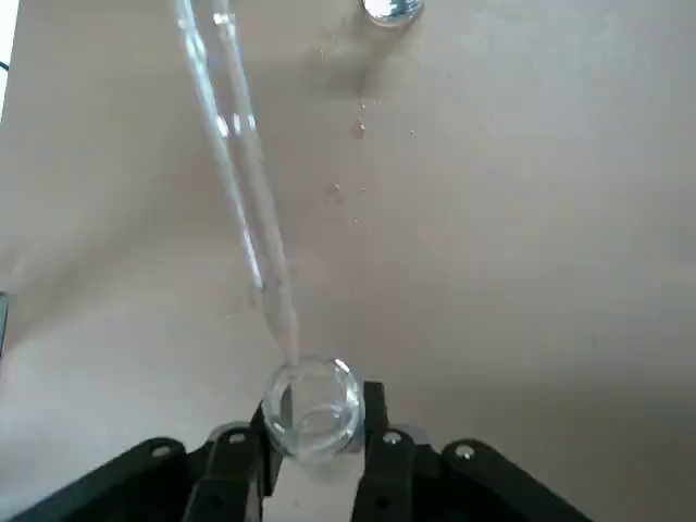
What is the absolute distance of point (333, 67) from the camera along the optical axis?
37.0 cm

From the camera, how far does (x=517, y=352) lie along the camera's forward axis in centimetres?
31.1

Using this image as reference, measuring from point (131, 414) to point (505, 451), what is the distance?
0.303m

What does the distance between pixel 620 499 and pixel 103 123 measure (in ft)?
1.740

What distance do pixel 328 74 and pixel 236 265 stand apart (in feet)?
0.610

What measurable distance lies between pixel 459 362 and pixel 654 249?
0.164 m

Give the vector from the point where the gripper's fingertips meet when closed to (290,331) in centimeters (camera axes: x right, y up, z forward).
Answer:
(-4.0, -0.1, 18.6)

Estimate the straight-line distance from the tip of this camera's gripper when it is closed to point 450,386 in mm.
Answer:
185

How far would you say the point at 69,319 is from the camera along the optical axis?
378 millimetres

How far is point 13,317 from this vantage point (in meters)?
0.388

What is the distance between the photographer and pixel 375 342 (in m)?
0.330

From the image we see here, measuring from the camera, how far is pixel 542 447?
0.300 m

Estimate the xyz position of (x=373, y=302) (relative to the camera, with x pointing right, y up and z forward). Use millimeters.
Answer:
(19, -28, 335)

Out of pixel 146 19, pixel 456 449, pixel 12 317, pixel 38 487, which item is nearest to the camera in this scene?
pixel 456 449

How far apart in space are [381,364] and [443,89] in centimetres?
23.1

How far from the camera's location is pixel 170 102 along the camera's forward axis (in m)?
0.394

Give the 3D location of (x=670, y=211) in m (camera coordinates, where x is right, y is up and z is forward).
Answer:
(0.236, 0.041, 0.308)

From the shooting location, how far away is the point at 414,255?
1.098 ft

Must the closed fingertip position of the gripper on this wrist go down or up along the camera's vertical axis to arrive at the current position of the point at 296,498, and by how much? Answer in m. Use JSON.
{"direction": "down", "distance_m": 0.128}

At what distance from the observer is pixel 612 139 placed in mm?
322

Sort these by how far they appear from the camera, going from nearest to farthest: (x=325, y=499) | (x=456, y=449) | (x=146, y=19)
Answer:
1. (x=456, y=449)
2. (x=325, y=499)
3. (x=146, y=19)

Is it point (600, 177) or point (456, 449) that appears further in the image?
point (600, 177)

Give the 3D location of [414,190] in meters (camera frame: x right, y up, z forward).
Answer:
(0.053, 0.062, 0.342)

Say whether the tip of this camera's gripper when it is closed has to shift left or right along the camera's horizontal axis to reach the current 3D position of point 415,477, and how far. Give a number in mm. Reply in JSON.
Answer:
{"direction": "right", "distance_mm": 23}

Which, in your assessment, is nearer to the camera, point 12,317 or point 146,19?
point 12,317

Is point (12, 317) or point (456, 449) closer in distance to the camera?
point (456, 449)

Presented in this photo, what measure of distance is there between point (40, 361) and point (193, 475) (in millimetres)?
384
